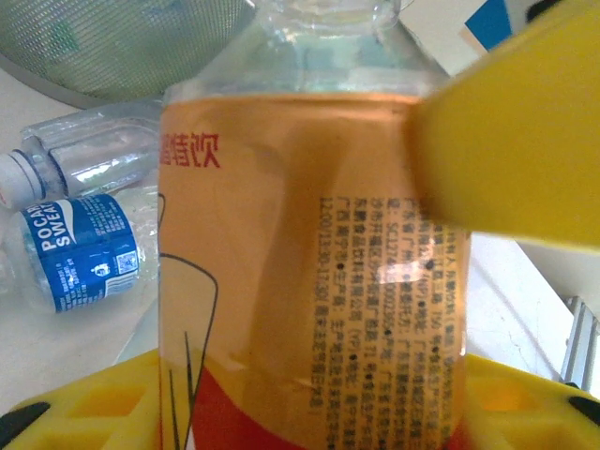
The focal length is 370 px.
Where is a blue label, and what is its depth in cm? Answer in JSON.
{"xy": [84, 239], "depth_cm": 19.5}
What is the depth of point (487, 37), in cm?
58.6
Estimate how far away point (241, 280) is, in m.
0.047
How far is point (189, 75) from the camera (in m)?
0.317
